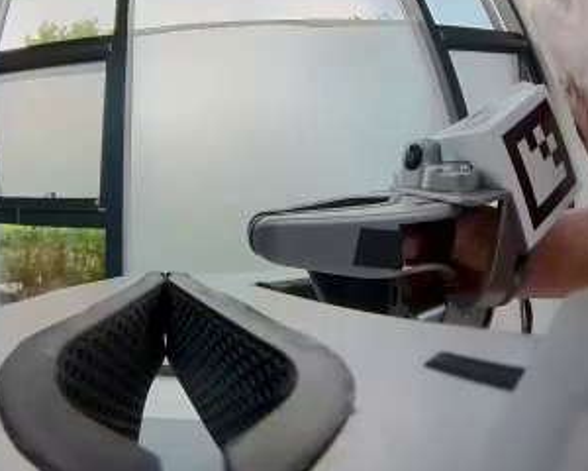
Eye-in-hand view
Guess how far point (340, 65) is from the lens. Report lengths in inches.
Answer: about 54in
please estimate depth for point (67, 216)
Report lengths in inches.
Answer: about 40in
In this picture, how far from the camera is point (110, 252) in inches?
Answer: about 41in
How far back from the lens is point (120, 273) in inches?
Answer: about 42in
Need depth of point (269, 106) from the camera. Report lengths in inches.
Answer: about 51in
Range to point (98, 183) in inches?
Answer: about 44in
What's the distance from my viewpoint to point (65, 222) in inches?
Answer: about 40in
